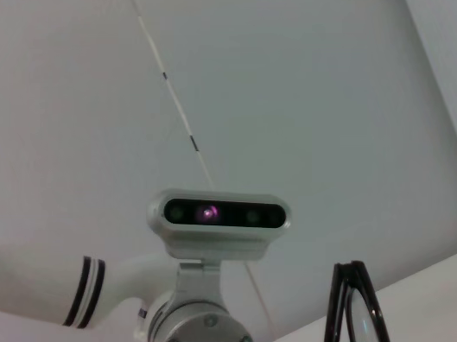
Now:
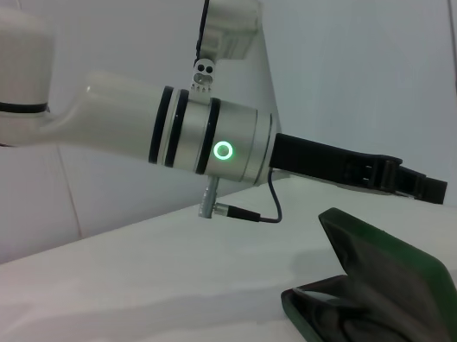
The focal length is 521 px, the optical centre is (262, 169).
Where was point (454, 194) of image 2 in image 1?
out of view
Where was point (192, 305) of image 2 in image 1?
out of view
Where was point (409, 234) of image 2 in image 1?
out of view
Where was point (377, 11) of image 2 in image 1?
out of view
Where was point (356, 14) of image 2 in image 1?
out of view
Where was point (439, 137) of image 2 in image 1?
out of view
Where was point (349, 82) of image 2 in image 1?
out of view
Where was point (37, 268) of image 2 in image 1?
out of view
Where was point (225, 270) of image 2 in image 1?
out of view
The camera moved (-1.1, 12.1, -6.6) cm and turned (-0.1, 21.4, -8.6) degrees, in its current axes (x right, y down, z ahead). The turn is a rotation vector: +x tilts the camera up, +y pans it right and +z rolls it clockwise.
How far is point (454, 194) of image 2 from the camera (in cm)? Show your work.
Match in image 1: out of view, so can't triangulate
Estimated depth: about 61.9 cm
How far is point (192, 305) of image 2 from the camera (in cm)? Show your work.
Match in image 1: out of view, so can't triangulate
Estimated depth: about 48.3 cm
